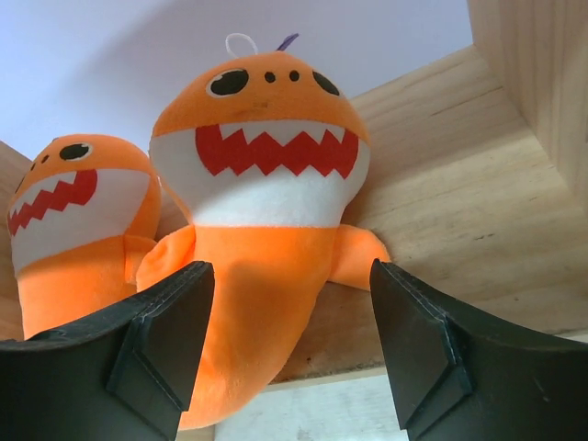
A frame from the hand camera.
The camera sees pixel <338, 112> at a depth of 17.5 centimetres.
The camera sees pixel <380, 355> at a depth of 16.6 centimetres.
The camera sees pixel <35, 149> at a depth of 45.1 centimetres.
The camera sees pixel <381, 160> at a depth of 23.1 centimetres.
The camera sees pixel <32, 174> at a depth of 25.4 centimetres.
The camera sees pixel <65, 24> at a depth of 33.1 centimetres.
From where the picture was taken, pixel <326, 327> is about 18.7 centimetres away.
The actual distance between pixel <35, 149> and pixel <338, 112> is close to 44.5 centimetres.
